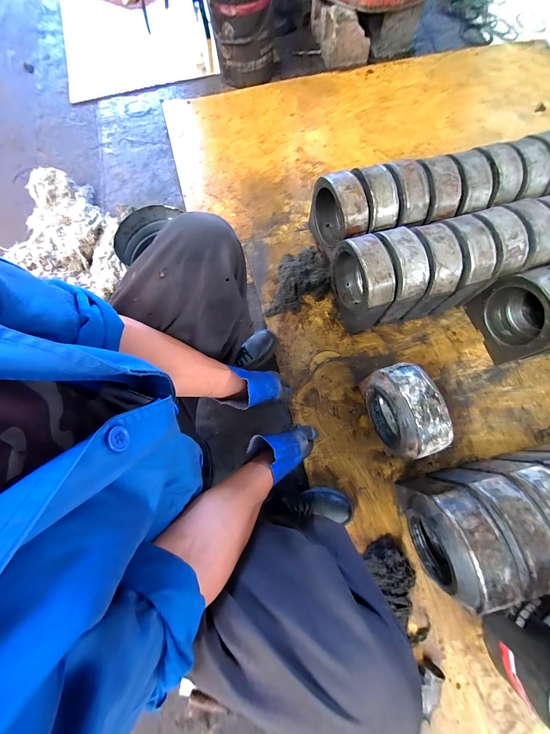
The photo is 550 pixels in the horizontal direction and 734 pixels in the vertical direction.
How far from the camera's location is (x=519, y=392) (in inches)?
32.48

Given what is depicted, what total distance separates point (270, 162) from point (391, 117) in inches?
24.04

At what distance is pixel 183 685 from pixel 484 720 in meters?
0.739

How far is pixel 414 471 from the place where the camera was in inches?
29.54

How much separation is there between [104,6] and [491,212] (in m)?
2.472

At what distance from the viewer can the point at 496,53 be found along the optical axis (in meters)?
1.349

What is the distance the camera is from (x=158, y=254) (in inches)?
14.50

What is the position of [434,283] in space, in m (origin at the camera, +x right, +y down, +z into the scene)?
(0.439, -0.230, 0.710)

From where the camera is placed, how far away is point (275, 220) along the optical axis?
40.41 inches

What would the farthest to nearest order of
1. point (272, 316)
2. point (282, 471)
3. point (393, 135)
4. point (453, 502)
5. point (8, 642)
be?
point (393, 135)
point (272, 316)
point (453, 502)
point (282, 471)
point (8, 642)

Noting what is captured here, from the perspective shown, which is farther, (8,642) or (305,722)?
(305,722)

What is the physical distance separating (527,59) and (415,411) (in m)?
2.088

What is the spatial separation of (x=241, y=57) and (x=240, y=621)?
1.857 metres

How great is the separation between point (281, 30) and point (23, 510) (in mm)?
2194

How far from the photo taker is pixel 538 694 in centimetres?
50.9

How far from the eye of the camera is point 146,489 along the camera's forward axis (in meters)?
0.243

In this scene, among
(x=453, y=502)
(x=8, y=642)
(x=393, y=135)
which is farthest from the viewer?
(x=393, y=135)

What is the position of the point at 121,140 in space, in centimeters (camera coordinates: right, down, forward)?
(-69.6, -103.0, 117.0)

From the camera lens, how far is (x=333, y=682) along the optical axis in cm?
23.3

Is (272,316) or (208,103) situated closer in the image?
(272,316)

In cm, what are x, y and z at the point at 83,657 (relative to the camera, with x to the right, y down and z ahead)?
(-11.6, 17.7, 15.7)

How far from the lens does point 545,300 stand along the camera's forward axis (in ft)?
2.177

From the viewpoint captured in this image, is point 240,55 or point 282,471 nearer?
point 282,471
